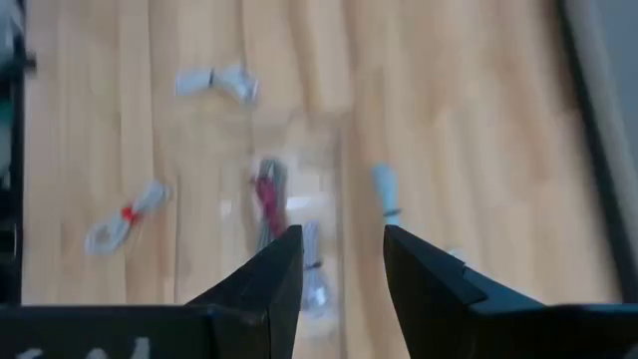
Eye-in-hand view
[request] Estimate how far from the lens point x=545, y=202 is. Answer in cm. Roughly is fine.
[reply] 37 centimetres
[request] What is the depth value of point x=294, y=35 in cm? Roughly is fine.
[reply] 44 centimetres
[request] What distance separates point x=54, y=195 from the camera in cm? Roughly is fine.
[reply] 45 centimetres
